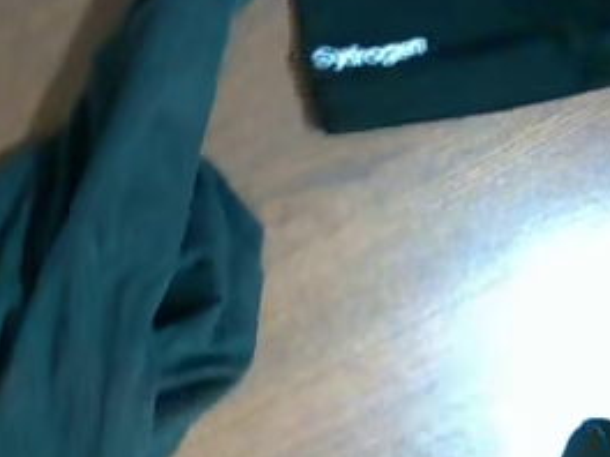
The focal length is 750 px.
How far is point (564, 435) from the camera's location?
378 millimetres

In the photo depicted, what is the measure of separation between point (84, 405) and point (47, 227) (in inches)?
3.03

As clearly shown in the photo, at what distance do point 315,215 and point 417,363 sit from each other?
0.084 meters

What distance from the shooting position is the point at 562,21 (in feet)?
1.152

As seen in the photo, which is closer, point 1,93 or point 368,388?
point 1,93

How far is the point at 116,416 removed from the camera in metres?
0.311

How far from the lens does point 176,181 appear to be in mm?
319

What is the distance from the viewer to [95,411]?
309 mm

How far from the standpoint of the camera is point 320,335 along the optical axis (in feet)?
1.173

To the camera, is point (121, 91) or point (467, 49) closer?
point (121, 91)

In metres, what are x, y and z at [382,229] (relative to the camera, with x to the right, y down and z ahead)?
(0.035, 0.000, 0.357)

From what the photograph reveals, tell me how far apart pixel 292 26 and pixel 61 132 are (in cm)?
11.6

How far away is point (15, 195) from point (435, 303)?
20.0 centimetres

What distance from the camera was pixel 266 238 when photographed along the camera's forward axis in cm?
35.0

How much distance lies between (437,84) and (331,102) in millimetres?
51

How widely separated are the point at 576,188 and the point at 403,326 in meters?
0.104

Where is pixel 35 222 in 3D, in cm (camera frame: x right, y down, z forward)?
(-11.9, -0.2, 31.9)

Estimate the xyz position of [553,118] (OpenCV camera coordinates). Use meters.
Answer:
(0.114, -0.052, 0.364)

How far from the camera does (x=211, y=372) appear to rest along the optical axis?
32.9 cm

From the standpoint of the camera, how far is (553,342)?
0.373 meters

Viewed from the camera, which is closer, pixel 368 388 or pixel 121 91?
pixel 121 91
